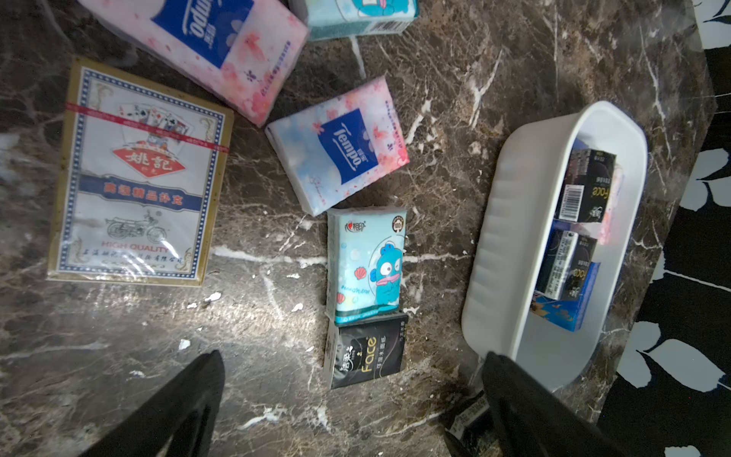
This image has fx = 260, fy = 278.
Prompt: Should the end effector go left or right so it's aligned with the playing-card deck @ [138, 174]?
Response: left

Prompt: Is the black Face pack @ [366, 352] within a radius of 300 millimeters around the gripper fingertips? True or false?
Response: True.

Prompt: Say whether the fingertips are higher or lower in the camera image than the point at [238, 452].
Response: Higher.

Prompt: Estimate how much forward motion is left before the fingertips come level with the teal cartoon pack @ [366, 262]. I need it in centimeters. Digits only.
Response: 7.6

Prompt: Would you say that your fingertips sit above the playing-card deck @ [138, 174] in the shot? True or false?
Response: False.

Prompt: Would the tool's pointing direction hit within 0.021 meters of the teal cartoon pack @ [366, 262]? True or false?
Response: True.

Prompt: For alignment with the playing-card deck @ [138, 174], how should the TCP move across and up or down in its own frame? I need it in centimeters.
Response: left: 10.0, up: 5.4

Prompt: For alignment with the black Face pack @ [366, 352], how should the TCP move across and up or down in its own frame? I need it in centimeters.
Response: right: 0.5, down: 7.9

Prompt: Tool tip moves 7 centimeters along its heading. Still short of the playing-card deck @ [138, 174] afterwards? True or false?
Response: False.

